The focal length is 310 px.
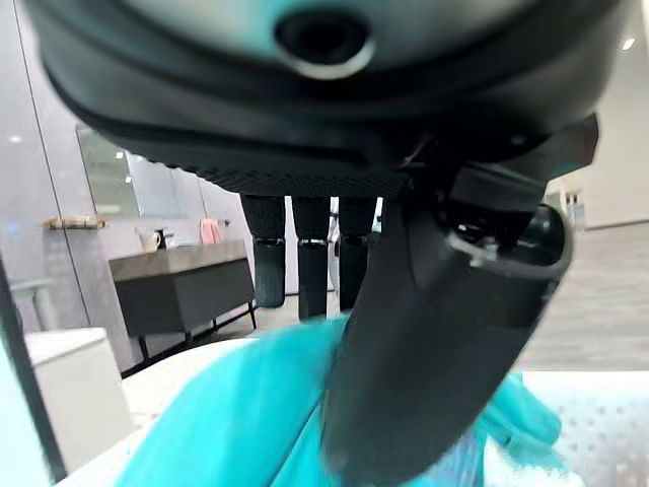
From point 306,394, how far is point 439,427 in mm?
36

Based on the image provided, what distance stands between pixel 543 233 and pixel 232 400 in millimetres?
84

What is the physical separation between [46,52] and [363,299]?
66 mm

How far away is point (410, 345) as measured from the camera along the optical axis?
6.1 centimetres

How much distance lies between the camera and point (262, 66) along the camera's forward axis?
43 mm

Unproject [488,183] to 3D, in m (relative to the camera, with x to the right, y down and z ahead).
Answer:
(0.027, -0.013, 0.055)

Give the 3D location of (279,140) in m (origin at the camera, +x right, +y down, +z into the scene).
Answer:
(-0.011, -0.020, 0.054)

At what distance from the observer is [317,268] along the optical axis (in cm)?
14.7

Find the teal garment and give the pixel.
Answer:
[234, 427]

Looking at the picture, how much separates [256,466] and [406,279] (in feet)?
0.211

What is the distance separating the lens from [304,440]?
0.084 meters

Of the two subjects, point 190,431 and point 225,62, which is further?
point 190,431

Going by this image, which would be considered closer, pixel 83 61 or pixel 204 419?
pixel 83 61

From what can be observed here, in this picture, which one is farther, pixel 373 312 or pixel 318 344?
pixel 318 344

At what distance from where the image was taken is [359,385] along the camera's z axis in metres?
0.071

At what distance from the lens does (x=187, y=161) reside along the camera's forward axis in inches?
2.39

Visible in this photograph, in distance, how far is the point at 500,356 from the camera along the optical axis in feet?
0.200

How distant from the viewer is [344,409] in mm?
77
